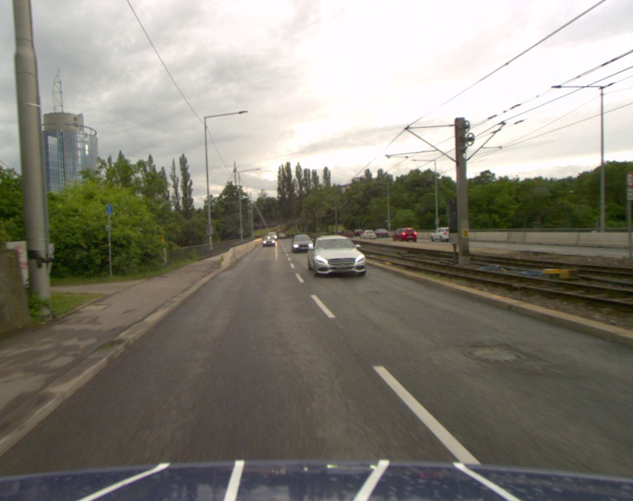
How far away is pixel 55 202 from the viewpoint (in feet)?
55.3

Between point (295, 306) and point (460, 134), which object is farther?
point (460, 134)

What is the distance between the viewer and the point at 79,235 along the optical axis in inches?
566

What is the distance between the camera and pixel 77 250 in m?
14.7

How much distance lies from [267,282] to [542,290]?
7937mm

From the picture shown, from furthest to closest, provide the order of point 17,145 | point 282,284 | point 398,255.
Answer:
point 398,255 > point 282,284 > point 17,145

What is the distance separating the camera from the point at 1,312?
5812mm

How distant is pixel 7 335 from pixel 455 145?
19.2 m

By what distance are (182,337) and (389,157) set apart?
50.1 feet

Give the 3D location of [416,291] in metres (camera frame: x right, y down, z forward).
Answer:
(2.45, 1.08, 11.95)

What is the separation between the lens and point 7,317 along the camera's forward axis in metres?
5.93

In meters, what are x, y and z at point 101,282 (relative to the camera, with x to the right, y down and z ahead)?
(-7.88, 1.18, 14.30)

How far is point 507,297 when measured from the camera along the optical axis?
11.2 metres

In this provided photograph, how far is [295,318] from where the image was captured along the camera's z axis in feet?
27.9

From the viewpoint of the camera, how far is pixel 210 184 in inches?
1232

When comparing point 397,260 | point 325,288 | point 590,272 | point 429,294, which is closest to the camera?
point 429,294

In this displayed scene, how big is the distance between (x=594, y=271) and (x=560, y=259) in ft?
14.0

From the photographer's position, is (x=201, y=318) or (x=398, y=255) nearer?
(x=201, y=318)

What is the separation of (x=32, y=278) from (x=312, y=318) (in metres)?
5.37

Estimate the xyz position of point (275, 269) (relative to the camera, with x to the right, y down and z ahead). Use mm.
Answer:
(-2172, 880, 19846)

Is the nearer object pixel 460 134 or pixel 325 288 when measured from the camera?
pixel 325 288

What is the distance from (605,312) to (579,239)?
2579 cm

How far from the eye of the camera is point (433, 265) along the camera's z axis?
20661 millimetres
